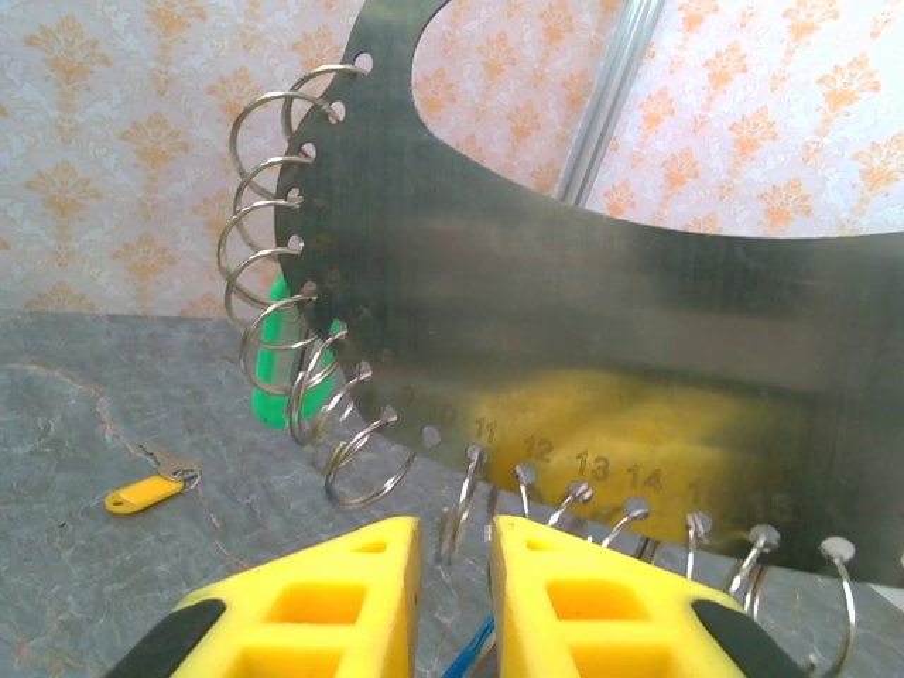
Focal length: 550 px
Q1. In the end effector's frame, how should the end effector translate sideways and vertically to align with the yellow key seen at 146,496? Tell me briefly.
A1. You'd move 19.6 cm to the left and 16.9 cm down.

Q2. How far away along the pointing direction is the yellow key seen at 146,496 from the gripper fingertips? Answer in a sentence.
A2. Along the gripper's pointing direction, the yellow key seen at 146,496 lies ahead of the fingertips by 19.6 cm.

